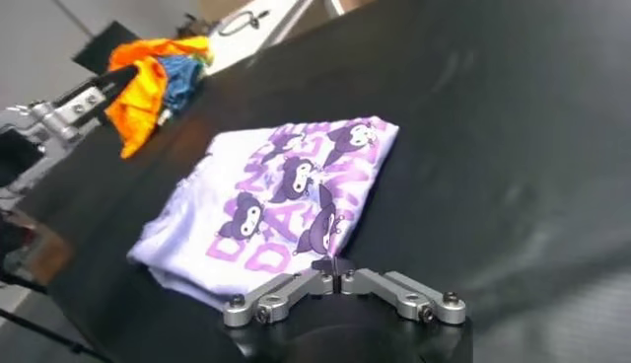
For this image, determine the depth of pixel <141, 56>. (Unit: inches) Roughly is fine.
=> ~33 inches
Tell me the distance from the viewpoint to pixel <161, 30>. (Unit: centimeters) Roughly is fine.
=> ~360 centimeters
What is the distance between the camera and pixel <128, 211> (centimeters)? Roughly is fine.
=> ~56 centimeters
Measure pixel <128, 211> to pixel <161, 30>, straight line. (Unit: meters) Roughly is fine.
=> ~3.80 meters
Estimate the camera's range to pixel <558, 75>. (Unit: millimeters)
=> ~233 millimeters
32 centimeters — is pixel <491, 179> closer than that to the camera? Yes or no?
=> yes
